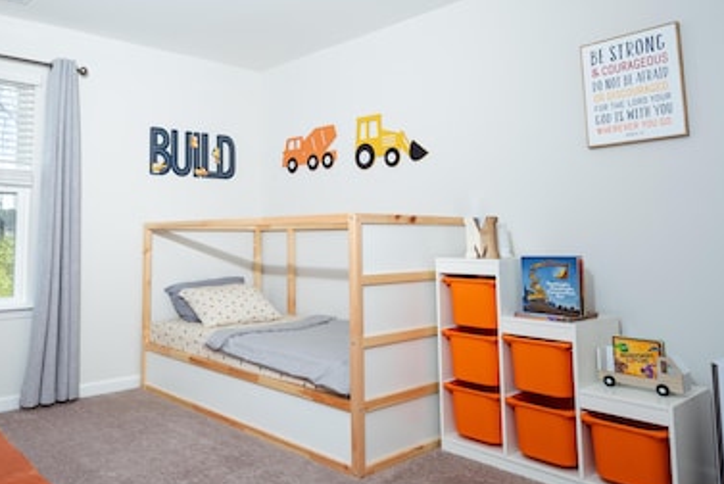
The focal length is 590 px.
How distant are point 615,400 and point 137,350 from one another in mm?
2870

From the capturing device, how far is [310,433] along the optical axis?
2.82 meters

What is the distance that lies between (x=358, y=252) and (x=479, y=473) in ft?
3.52

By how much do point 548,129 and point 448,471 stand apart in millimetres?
1684

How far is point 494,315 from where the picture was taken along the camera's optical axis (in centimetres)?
289

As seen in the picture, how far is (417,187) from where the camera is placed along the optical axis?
366 cm

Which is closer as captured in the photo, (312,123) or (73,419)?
(73,419)

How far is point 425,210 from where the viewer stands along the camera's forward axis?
11.8 feet

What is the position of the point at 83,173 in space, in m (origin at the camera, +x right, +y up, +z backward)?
(-1.82, 0.44, -3.64)

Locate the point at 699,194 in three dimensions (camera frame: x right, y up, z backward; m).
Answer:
(1.39, 0.21, -2.66)

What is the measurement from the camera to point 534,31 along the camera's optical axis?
10.2 ft

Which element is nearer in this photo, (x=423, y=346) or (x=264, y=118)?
(x=423, y=346)

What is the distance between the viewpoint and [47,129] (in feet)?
11.2

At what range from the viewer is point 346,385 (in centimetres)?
267

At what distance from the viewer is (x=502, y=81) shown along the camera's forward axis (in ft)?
10.6

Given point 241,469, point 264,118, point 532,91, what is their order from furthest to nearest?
1. point 264,118
2. point 532,91
3. point 241,469

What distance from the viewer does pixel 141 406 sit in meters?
3.49

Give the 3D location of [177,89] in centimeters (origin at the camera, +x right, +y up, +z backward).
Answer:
(-137, 113, -415)

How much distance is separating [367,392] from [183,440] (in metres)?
0.99

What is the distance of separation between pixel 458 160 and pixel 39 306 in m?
2.60

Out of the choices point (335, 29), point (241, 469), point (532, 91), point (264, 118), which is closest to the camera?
point (241, 469)

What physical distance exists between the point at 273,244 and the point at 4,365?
1.99 meters

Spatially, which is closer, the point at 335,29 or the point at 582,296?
the point at 582,296
